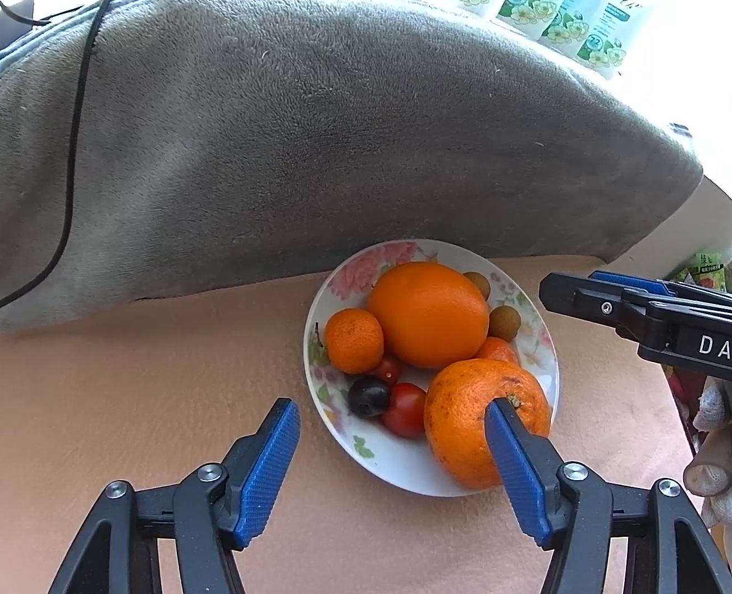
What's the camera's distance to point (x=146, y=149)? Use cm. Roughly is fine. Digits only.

12

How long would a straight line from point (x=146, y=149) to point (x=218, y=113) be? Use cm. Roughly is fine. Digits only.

4

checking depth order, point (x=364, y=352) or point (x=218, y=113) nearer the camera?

point (x=218, y=113)

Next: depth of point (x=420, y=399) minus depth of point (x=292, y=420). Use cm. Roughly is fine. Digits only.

8

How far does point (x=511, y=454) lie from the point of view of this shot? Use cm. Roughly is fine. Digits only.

8

